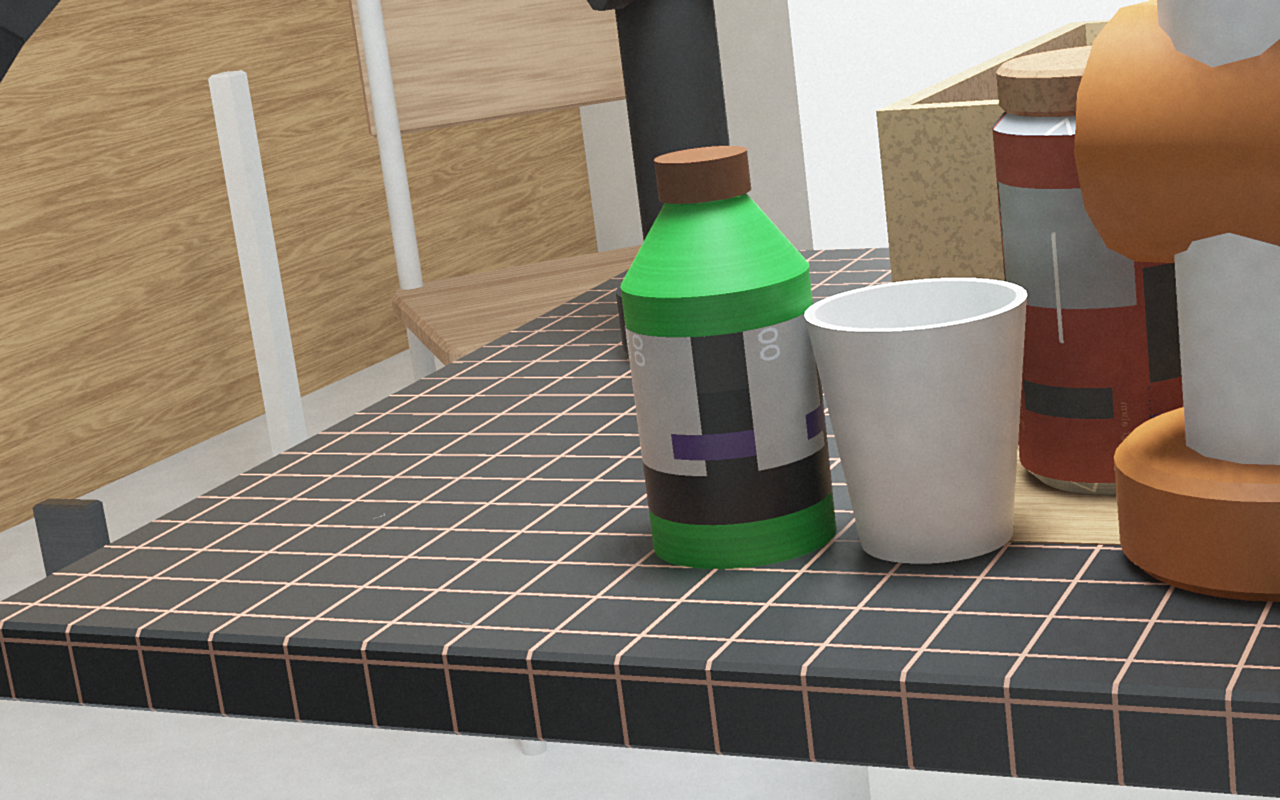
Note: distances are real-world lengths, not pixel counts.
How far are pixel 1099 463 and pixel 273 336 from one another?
7.769 feet

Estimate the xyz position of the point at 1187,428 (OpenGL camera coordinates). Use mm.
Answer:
(162, -8, -641)

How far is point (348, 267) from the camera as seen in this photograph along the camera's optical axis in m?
4.26

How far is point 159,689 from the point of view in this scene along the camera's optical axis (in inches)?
27.99

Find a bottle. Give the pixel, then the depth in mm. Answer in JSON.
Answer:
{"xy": [725, 374], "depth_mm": 679}

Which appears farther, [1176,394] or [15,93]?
[15,93]

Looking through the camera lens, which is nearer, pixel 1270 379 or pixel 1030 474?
pixel 1270 379

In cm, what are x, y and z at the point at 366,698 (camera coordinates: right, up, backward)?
(-8.5, -9.3, -67.5)

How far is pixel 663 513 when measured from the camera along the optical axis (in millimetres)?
704

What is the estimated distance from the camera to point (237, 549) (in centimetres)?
78.2

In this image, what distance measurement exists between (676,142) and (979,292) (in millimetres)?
284

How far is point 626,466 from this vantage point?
32.46 inches

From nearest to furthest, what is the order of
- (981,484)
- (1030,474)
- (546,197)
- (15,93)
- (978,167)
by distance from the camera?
1. (981,484)
2. (1030,474)
3. (978,167)
4. (15,93)
5. (546,197)

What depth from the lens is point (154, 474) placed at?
12.186 ft

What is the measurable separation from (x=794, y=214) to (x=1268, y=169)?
4.25 m

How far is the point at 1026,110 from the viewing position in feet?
2.28

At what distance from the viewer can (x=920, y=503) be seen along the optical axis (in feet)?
2.19
